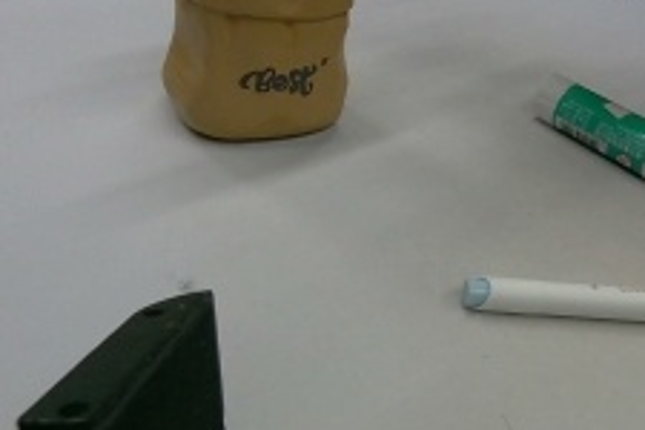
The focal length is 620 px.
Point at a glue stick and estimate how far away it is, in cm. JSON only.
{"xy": [640, 144], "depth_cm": 30.5}
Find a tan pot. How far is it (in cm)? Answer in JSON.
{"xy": [256, 58], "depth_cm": 25.4}
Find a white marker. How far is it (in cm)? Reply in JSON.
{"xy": [514, 296], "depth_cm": 22.3}
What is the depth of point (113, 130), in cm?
27.6
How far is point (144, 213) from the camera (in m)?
0.238
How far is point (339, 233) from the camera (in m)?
0.249
